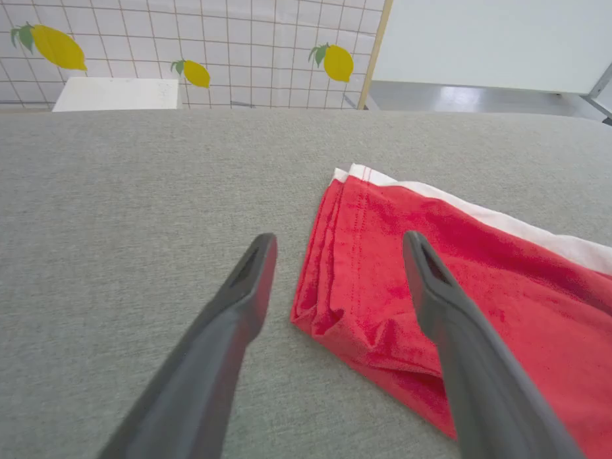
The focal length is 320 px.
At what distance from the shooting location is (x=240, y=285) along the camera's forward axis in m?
0.090

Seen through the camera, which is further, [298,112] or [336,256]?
[298,112]

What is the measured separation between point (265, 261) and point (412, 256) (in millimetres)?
45

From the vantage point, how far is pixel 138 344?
162 millimetres

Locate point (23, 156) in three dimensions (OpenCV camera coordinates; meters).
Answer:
(-0.203, -0.053, 0.238)

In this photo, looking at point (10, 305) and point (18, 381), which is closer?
point (18, 381)

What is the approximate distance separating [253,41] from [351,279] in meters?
0.695

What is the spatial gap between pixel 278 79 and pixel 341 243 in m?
0.693

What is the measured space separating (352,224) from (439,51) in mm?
1048

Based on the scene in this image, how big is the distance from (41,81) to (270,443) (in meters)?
0.860

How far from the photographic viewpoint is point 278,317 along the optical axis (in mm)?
179

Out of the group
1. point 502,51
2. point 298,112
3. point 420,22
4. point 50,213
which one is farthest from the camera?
point 502,51

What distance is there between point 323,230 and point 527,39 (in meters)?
1.277

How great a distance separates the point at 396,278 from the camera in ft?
0.638

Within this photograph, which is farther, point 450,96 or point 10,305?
point 450,96

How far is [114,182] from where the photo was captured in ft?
0.750

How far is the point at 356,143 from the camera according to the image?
0.302m

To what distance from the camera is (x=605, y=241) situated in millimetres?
256

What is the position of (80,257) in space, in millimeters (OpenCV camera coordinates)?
(-126, 15, 188)

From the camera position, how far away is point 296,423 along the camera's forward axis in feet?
0.489

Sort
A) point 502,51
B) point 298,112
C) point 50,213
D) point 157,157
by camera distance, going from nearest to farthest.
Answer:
point 50,213, point 157,157, point 298,112, point 502,51

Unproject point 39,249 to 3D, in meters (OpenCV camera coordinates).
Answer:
(-0.150, 0.011, 0.188)

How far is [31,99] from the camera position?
0.703 meters
